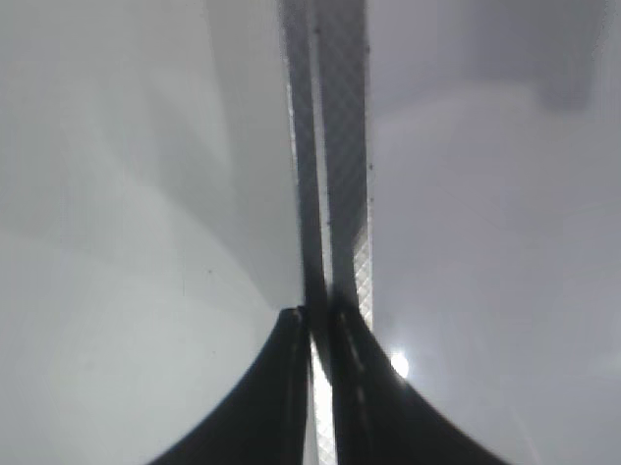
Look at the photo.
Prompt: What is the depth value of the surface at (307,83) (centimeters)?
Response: 11.5 cm

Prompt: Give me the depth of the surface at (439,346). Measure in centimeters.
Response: 15.5 cm

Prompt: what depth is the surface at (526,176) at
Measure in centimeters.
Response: 13.1 cm

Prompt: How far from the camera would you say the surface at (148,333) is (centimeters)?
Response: 14.6 cm

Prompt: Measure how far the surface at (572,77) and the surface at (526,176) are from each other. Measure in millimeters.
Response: 27 mm

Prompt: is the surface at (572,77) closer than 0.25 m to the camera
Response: Yes

